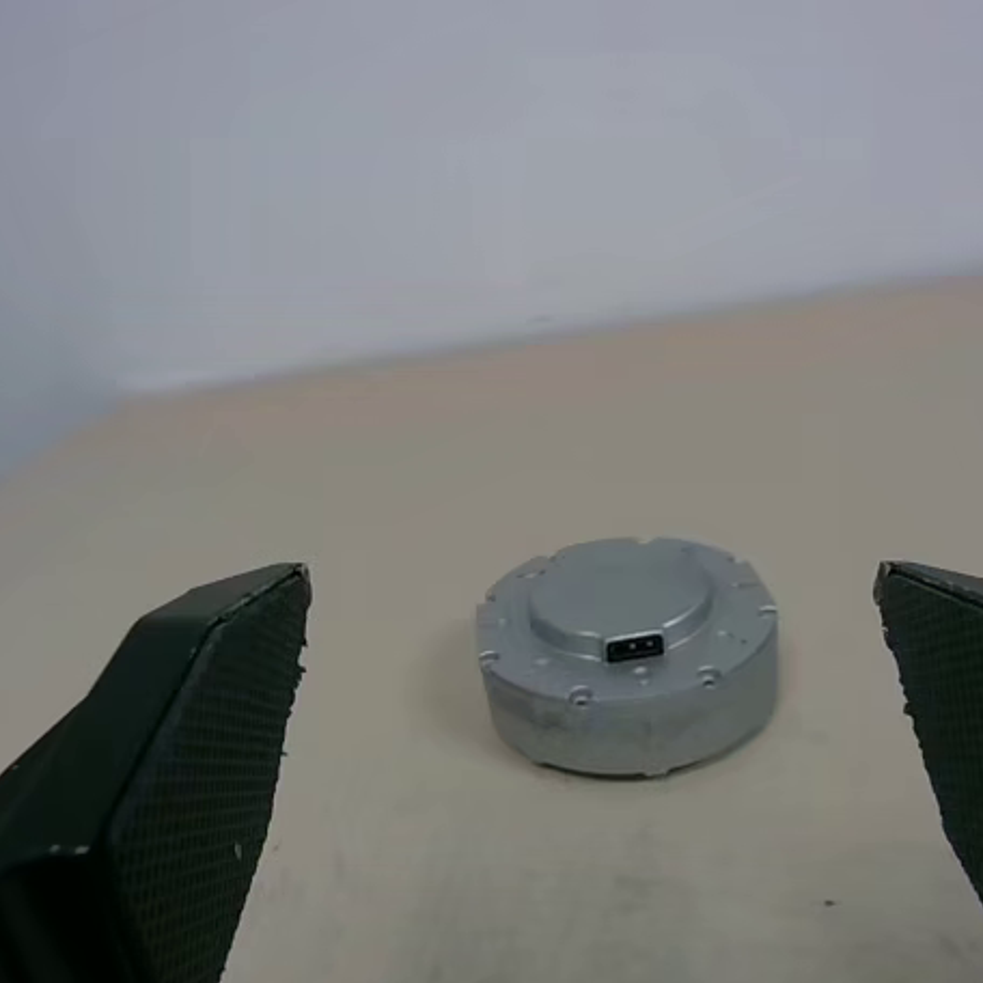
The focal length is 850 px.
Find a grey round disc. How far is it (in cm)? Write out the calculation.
Location: (624, 647)
Edges: (479, 657), (774, 657)
Size in pixels = 774 - 479 = 295 px
Physical size: about 8.1 cm
Depth = focal length * physical size / size in pixels = 850 * 8.1 / 295 = 23.3 cm
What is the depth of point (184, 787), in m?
0.07
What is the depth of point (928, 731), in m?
0.09
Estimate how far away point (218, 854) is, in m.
0.07
